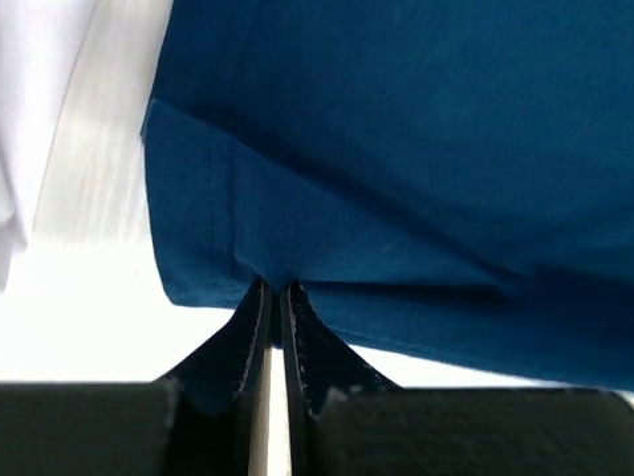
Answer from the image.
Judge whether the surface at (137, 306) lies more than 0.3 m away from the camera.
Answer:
no
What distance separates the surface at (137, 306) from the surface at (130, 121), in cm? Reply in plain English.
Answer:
From the surface at (137, 306) to the surface at (130, 121) it is 8 cm.
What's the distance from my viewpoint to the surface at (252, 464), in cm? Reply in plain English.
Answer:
Looking through the camera, the surface at (252, 464) is about 5 cm away.
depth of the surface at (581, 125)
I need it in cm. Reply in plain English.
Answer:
The surface at (581, 125) sits 19 cm from the camera.
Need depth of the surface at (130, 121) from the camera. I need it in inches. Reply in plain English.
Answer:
Along the camera's viewing axis, the surface at (130, 121) is 7 in out.
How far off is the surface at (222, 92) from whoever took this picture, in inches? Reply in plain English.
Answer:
The camera sees the surface at (222, 92) at a depth of 7 in.
